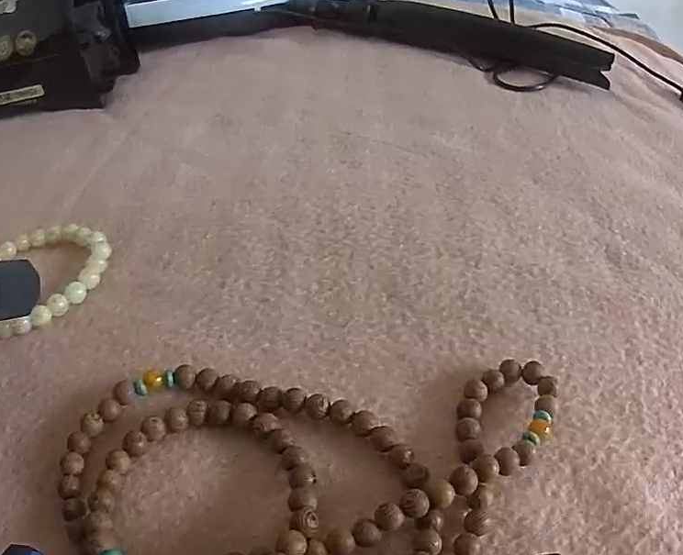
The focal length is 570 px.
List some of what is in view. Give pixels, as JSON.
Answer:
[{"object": "long brown wooden bead necklace", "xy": [275, 419]}]

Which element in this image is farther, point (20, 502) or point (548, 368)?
point (548, 368)

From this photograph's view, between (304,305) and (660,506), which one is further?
(304,305)

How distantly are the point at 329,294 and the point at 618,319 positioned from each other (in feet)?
0.33

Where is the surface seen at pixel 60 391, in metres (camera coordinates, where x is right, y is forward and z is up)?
(-0.084, 0.152, -0.032)

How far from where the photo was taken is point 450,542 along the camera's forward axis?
0.391ft

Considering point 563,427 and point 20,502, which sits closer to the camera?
point 20,502

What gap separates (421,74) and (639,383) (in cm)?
23.7

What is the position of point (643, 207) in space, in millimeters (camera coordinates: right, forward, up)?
(138, 233, 37)

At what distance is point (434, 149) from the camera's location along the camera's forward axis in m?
0.26

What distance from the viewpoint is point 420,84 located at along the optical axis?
1.048ft

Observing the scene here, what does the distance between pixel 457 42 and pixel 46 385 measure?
0.33 metres

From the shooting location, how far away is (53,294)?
0.18 m

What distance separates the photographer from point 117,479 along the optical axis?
0.415 feet

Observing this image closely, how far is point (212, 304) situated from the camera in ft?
0.59

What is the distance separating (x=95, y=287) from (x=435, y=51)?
0.28 m

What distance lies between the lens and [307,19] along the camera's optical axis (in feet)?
1.29

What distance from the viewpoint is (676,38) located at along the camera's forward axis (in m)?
1.40
